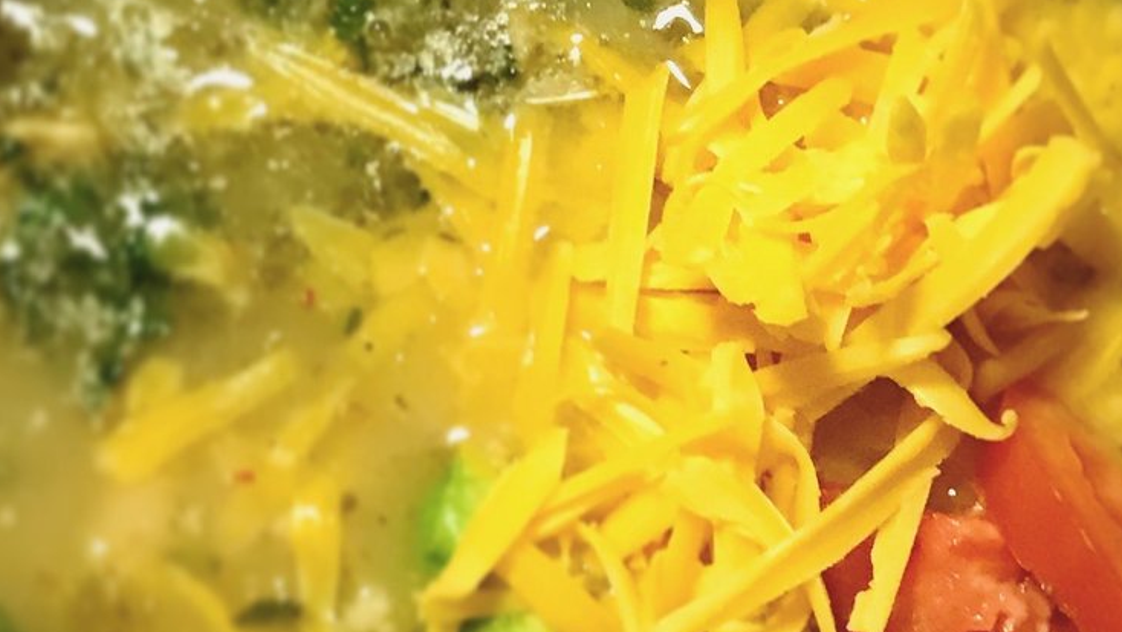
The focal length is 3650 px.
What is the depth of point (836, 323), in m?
0.332
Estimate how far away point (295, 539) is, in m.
0.354
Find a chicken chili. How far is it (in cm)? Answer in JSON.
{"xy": [815, 475], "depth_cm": 34.2}
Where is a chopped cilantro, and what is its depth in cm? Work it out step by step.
Pixel: (89, 268)
Endpoints: (55, 169), (121, 383)
Size in the image = √((121 − 55)² + (383 − 169)²) = 224 px
Real size ≈ 2.2 cm
Distance from the camera = focal length × real size ÷ size in the image = 3650 × 2.2 ÷ 224 = 35.8 cm
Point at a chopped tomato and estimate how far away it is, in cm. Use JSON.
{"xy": [1087, 544], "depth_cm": 34.3}
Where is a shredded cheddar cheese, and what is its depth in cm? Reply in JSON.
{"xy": [786, 291], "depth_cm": 33.1}
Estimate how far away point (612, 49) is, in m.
0.356
